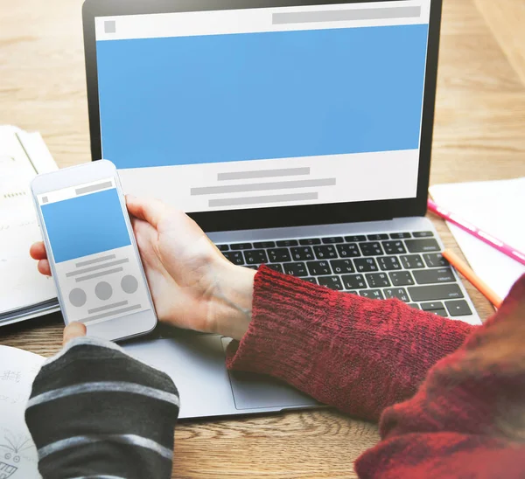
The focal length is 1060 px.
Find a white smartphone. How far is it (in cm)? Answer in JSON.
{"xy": [93, 251], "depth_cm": 76.4}
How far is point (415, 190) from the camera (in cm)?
85.5
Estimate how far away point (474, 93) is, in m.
0.994
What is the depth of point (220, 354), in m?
0.762
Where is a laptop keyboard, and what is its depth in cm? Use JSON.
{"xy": [366, 267], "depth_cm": 81.8}
